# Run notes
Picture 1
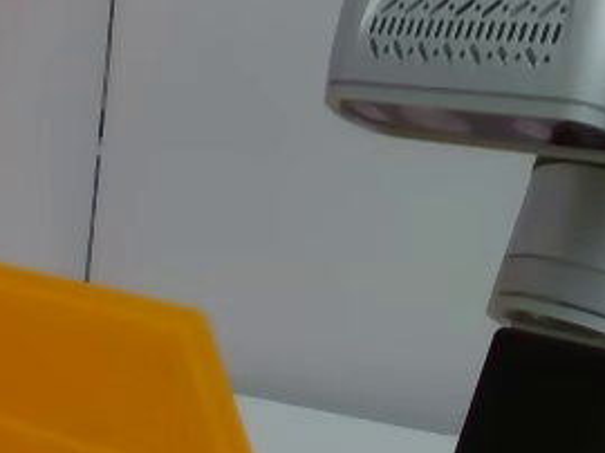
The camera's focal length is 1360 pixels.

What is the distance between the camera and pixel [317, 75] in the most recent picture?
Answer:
85.0 cm
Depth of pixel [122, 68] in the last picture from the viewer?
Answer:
88.3 cm
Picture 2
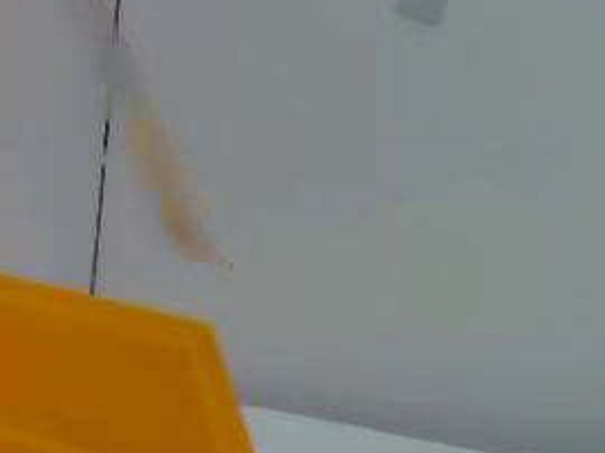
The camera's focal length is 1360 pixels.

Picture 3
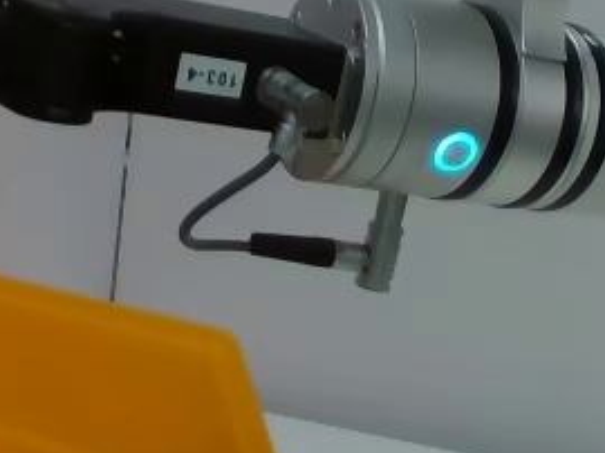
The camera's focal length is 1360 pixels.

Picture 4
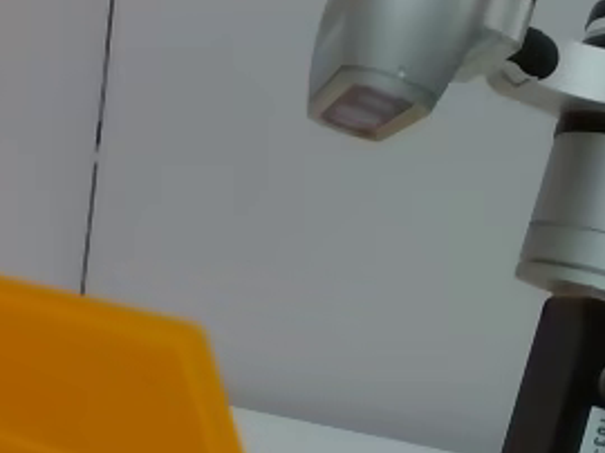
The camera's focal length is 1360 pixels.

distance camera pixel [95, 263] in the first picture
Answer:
90.3 cm
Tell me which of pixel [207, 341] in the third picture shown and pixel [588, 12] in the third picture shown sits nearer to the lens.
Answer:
pixel [207, 341] in the third picture shown
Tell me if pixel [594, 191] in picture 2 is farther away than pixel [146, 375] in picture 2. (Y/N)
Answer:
Y
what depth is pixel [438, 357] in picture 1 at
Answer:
84.8 cm
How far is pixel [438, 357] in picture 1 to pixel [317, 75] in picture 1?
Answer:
19.2 cm
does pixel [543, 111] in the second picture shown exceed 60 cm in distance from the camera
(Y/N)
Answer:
Y
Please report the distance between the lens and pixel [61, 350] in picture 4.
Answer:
53.0 cm
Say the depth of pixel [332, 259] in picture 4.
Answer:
85.6 cm
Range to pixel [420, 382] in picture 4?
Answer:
84.8 cm
